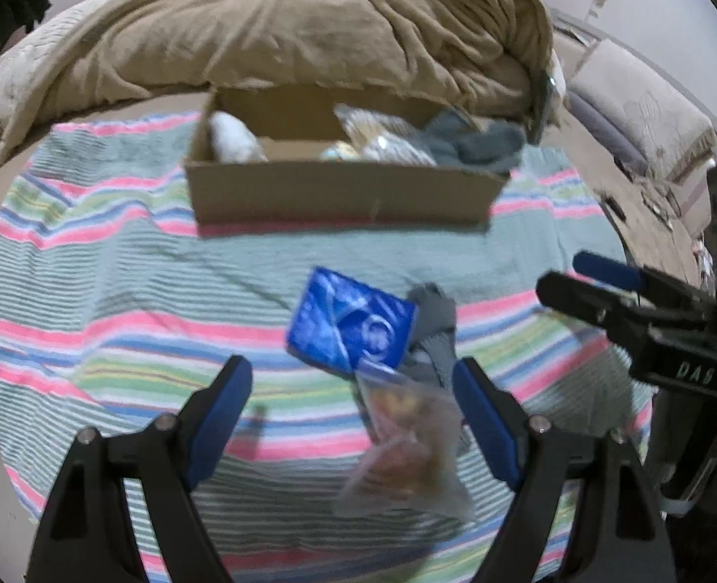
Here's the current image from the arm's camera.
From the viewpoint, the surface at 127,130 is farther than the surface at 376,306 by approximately 4.8 cm.
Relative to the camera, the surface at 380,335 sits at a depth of 18.9 cm.
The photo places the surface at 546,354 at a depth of 19.9 cm.
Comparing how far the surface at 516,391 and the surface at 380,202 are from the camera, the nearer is the surface at 516,391.
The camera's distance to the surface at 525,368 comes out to 19.8 cm.
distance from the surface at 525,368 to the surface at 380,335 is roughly 11.6 cm
